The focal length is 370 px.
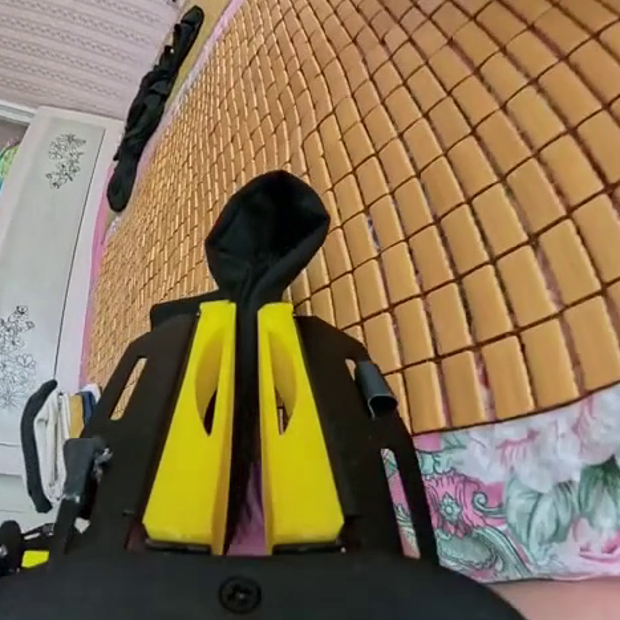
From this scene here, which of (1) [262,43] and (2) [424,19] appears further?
(1) [262,43]

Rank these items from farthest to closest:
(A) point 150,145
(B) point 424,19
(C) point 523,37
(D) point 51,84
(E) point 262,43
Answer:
(D) point 51,84 > (A) point 150,145 > (E) point 262,43 > (B) point 424,19 > (C) point 523,37

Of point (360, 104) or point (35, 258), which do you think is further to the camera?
point (35, 258)

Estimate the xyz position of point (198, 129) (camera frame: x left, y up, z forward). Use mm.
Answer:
(231, 394, 725)

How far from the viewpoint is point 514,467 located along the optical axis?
186 millimetres

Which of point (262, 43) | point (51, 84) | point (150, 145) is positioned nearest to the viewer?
point (262, 43)

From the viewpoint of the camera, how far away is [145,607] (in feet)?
0.129

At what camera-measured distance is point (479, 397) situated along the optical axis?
0.208m

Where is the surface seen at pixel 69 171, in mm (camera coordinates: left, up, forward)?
(1308, 777, 1688)

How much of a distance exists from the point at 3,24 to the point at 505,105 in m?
2.471

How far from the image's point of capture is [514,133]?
208mm

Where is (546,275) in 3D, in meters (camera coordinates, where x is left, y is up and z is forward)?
(-0.133, 0.018, 0.189)

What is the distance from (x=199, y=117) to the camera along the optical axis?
73.9 centimetres

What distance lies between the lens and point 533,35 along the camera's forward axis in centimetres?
19.5

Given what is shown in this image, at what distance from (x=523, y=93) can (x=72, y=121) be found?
2475 millimetres

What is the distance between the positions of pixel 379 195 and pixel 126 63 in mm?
2222

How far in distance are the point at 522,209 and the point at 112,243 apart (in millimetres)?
1491

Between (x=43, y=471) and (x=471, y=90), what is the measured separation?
3.702ft

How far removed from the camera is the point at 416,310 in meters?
0.254

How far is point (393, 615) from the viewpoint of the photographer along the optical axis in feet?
0.145

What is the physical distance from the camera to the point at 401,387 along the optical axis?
249 millimetres

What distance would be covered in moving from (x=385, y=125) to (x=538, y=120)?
5.32 inches
